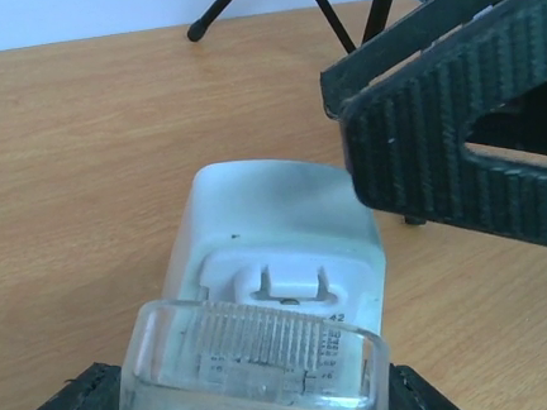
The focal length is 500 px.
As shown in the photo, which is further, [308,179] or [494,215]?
[308,179]

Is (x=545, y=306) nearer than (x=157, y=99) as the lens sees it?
Yes

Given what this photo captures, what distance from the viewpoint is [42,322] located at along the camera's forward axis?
290 millimetres

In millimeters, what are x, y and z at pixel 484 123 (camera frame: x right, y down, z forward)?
(66, -26, 160)

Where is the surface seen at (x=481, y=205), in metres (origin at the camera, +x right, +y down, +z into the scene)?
(0.028, 0.000, 0.068)

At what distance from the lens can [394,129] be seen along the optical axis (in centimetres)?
6.8

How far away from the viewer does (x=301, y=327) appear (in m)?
0.084

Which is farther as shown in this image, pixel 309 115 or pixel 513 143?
pixel 309 115

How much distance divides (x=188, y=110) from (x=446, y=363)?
1.046 feet

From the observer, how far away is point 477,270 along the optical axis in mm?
370

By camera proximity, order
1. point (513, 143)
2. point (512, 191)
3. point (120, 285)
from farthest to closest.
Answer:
point (120, 285), point (513, 143), point (512, 191)

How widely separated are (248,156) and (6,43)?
311 millimetres

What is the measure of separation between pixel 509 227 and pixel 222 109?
0.439 meters

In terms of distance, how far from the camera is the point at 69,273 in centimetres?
31.9

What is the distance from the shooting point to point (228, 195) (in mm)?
98

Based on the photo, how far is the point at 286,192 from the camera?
10.1 centimetres

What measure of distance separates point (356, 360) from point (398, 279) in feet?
0.926

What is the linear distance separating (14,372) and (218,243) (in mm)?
237

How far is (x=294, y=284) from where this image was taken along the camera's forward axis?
90mm

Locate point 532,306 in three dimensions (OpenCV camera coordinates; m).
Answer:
(0.180, 0.071, 0.351)

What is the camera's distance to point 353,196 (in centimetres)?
10.3

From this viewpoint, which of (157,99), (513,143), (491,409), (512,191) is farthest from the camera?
(157,99)

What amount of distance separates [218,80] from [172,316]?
1.550 feet
